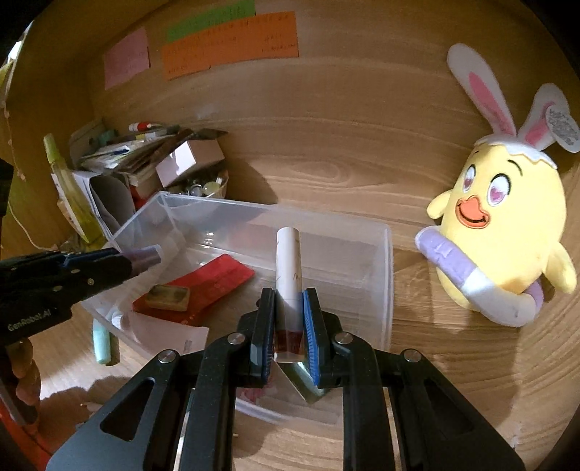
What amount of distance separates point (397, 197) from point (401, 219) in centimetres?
3.6

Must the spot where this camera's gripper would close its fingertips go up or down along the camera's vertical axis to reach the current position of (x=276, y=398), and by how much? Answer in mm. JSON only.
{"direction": "down", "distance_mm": 88}

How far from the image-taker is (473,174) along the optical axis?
148 mm

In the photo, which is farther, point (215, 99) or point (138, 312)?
point (215, 99)

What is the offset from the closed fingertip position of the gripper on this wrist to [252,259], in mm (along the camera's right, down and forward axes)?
(-40, -16, 126)

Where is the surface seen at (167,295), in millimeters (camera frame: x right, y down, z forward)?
(-107, 49, 179)

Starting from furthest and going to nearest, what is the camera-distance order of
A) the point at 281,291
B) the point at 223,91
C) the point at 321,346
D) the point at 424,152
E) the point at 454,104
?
the point at 223,91
the point at 424,152
the point at 454,104
the point at 281,291
the point at 321,346

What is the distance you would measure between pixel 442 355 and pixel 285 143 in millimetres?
303

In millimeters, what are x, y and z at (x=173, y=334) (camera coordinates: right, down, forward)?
(-81, 67, 136)

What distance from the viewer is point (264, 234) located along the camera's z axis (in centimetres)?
22.7

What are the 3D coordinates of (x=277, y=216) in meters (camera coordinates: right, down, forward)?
(-0.008, -0.022, 0.205)

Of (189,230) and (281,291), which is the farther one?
(189,230)

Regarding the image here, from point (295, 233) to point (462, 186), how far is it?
0.177 meters

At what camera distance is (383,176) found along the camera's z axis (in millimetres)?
262

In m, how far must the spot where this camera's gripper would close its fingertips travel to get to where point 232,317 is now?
0.099

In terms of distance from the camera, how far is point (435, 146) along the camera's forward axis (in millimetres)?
208

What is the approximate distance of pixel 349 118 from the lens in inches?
8.92

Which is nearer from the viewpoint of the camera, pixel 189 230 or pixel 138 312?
pixel 138 312

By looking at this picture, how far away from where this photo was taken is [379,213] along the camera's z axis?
0.971 ft

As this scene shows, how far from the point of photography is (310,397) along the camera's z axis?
12.1 cm

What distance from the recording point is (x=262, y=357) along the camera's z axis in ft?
0.225

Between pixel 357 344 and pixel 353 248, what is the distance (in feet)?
0.462

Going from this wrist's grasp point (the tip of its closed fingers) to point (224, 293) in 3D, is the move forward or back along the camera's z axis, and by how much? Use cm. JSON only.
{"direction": "forward", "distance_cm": 8.1}

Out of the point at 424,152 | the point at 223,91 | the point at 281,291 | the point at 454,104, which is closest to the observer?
the point at 281,291

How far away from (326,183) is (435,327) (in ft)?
0.734

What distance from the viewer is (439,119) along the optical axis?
0.184 metres

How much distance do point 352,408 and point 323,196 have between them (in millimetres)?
287
